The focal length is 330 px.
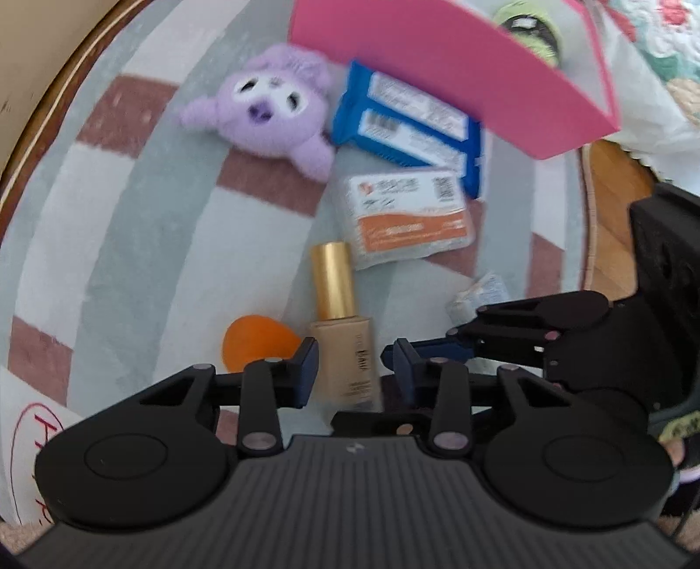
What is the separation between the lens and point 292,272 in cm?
20.7

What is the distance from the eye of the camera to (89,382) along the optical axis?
155 millimetres

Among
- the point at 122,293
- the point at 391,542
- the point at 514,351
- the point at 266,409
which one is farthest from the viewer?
the point at 122,293

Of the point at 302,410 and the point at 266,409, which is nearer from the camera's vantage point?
the point at 266,409

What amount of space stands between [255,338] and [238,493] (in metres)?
0.123

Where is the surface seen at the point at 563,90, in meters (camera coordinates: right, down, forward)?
(0.164, -0.141, 0.186)

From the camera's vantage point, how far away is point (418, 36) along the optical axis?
0.186 meters

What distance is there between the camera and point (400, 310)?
0.746 ft

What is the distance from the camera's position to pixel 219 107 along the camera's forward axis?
0.562 feet

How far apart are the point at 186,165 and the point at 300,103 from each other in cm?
8.6

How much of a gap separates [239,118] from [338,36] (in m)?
0.108

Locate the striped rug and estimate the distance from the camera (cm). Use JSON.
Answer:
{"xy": [145, 244], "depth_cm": 17.9}

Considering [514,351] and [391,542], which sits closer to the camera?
[391,542]

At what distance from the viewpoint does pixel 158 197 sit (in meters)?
0.184

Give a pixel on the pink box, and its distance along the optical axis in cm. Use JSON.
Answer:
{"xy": [442, 65], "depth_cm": 21.0}

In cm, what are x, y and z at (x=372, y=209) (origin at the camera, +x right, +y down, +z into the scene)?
(1.2, -3.8, 19.5)

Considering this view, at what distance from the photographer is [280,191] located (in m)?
0.211

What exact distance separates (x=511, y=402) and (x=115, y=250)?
0.734 ft

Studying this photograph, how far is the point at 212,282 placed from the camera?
0.191 m
